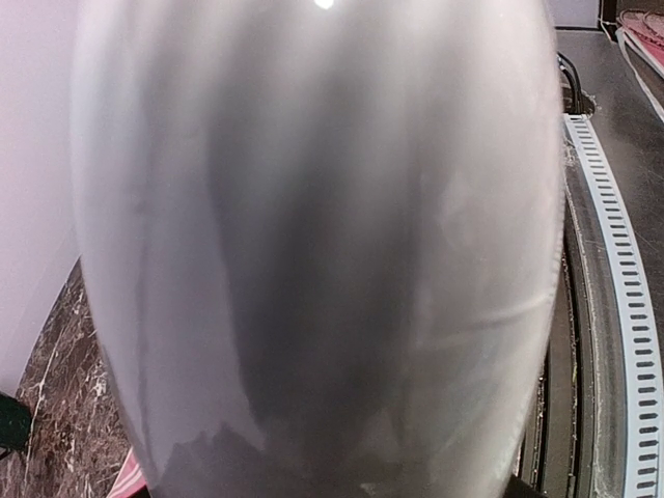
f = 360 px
Operator: Could you estimate how much farther point (55, 59) is from the camera than point (61, 472)?
Robot: 18.8 cm
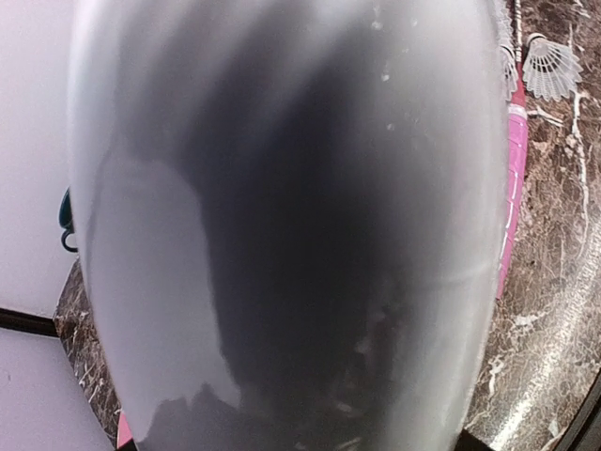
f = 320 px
Operator: Could you estimate how much farther point (509, 51) is from the camera than point (541, 308)?
Robot: 5.8 cm
